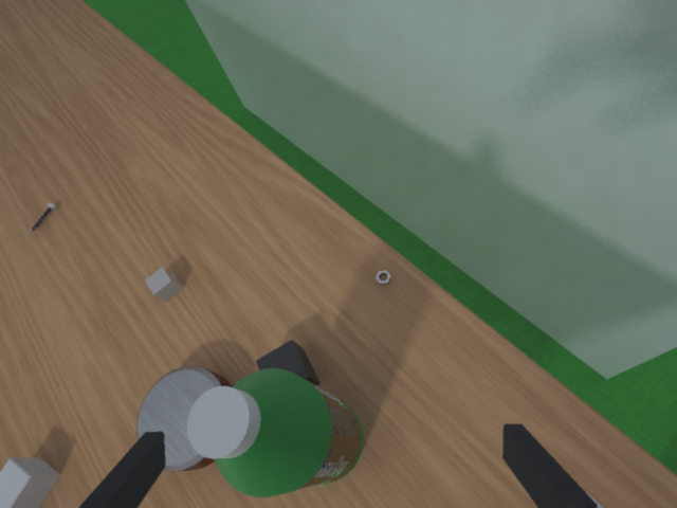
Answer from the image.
Is the can still farther away than 40 centimeters along the line the tool tip is pointing?
No.

how far forward along the tool axis is the block at (x=163, y=285) relative to the finger tips
Roughly 31.9 centimeters.

Can you see if the can is left of the fingertips?
Yes.

distance gripper fingertips→the cube at (x=290, y=361)?
Roughly 24.1 centimeters.

How far ahead, along the approach direction, is the bottle from the gripper fingers?
Roughly 8.5 centimeters.

Checking alignment with the block at (x=25, y=483): does the arm go left or right?
Left.

What side-to-side motion aligns the claw with the point at (x=269, y=174)?
7.7 centimeters left.

Determine whether the nut is within 40 centimeters of the end-effector fingertips.
Yes.

